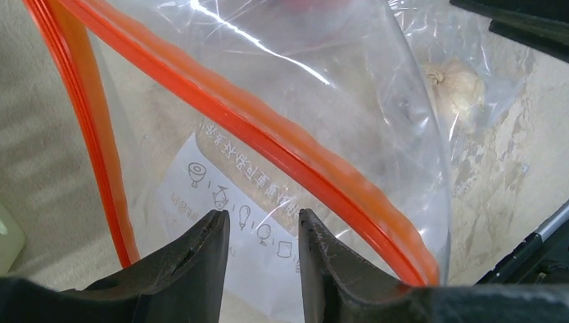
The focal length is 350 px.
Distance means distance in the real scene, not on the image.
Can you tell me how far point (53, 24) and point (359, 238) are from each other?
204 millimetres

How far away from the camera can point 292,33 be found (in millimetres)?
197

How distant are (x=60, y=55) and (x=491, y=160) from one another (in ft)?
0.991

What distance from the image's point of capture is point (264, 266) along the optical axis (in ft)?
0.650

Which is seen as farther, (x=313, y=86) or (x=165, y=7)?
(x=313, y=86)

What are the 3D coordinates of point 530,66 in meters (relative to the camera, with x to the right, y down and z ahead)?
(0.206, -0.079, 0.294)

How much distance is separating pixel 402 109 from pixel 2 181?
0.225 meters

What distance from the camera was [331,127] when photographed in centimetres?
21.4

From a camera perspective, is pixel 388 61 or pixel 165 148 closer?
pixel 165 148

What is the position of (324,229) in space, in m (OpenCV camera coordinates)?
(0.013, 0.022, 0.118)

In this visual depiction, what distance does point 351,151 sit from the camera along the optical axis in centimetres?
22.2

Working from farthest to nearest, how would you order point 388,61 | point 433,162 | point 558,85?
1. point 558,85
2. point 433,162
3. point 388,61

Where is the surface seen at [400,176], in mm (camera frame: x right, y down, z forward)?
(80, 10, 244)

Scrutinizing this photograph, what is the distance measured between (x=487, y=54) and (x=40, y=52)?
0.293 m

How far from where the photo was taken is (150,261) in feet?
0.289

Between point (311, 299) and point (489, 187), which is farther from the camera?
point (489, 187)

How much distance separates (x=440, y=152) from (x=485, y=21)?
0.350 feet

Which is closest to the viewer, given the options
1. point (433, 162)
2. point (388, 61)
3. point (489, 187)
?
point (388, 61)

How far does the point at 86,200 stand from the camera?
0.168 metres

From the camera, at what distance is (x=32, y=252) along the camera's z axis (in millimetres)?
161

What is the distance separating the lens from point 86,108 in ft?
0.514

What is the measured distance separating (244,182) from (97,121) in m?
0.075

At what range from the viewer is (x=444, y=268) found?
275 millimetres
